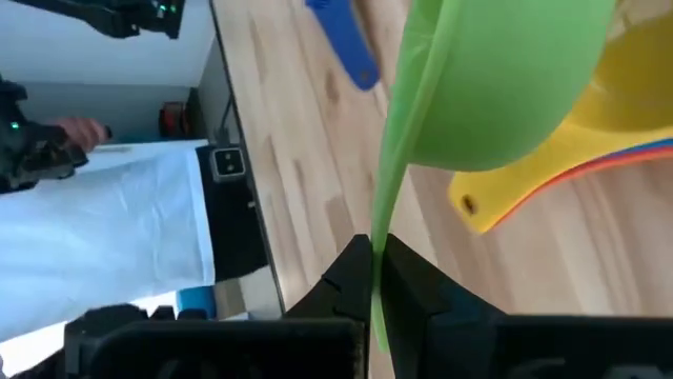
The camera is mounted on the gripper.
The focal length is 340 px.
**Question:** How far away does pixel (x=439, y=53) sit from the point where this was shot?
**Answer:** It's about 2.9 in away.

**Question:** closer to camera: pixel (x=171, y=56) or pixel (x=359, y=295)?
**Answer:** Closer: pixel (x=359, y=295)

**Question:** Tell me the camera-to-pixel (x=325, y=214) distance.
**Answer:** I'd say 14.7 in.

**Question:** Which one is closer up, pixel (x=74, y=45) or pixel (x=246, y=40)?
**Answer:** Pixel (x=246, y=40).

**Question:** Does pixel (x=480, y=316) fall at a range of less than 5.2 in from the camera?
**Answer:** yes

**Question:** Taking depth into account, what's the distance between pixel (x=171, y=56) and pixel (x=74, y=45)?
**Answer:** Best guess: 31.9 in.

